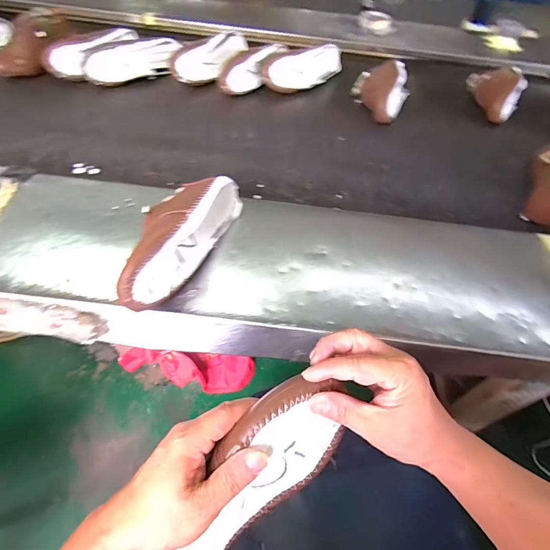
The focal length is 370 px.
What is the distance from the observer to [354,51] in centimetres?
92.6

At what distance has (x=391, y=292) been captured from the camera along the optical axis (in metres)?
0.490

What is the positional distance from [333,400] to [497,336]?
0.277 metres

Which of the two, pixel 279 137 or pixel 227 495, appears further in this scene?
pixel 279 137

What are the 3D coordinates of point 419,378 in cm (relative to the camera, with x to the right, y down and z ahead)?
(11.4, 8.1, 28.9)

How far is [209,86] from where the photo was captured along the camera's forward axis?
83.2cm

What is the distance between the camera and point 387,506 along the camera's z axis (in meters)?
0.480

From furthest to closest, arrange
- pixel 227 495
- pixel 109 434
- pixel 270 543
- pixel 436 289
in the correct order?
pixel 109 434 > pixel 436 289 > pixel 270 543 > pixel 227 495

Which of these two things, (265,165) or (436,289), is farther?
(265,165)

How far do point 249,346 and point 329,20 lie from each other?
37.24 inches

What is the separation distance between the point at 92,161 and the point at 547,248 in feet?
2.492

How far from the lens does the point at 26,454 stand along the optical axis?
0.948 metres

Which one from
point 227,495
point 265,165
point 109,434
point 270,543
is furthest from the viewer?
point 109,434

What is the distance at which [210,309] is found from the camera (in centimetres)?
46.0

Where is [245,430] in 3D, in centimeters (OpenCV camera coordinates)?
(-2.4, 12.7, 30.0)

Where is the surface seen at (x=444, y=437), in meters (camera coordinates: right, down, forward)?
(0.131, 0.125, 0.283)

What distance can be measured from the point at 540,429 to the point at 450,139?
85.2 centimetres

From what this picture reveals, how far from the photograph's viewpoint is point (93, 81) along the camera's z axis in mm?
777

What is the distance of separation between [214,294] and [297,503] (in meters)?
0.294

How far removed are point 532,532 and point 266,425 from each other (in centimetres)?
21.6

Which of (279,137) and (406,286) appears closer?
(406,286)

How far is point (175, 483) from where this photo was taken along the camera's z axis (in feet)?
0.880

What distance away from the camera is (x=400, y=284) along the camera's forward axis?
498 mm
